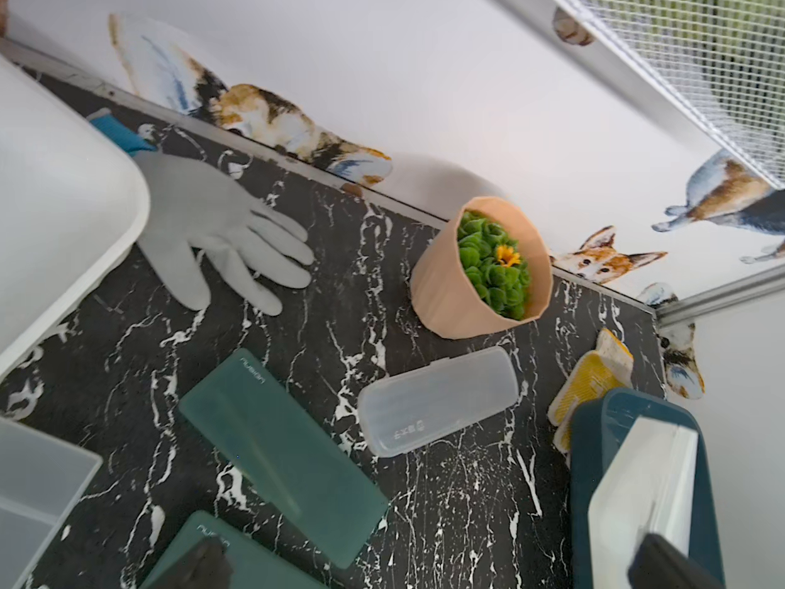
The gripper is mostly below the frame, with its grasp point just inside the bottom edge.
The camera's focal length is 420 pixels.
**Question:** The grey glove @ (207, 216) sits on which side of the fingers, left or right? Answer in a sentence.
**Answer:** The grey glove @ (207, 216) lies to the gripper's left.

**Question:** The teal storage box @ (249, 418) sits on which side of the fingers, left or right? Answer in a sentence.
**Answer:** The teal storage box @ (249, 418) lies to the gripper's left.

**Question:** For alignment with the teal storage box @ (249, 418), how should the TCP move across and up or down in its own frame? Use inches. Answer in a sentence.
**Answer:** The in-plane displacement from the gripper axis to the teal storage box @ (249, 418) amounts to 6 in left and 6 in down.

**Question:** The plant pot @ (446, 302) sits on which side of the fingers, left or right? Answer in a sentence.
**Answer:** The plant pot @ (446, 302) lies to the gripper's right.

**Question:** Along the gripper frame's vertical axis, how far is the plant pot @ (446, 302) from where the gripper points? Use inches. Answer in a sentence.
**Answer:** For the arm to point straight at the plant pot @ (446, 302), its up/down shift in the end effector's frame is 4 in down.

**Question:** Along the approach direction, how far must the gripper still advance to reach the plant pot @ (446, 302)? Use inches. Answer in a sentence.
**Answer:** Only counting the approach direction, the plant pot @ (446, 302) is forward of the fingertip plane by 13 in.

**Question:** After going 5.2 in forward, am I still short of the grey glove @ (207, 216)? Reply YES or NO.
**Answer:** YES

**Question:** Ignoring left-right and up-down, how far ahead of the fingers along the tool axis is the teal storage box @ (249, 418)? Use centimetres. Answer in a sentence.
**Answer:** Along where the gripper points, the separation between its tips and the teal storage box @ (249, 418) is 22 cm.

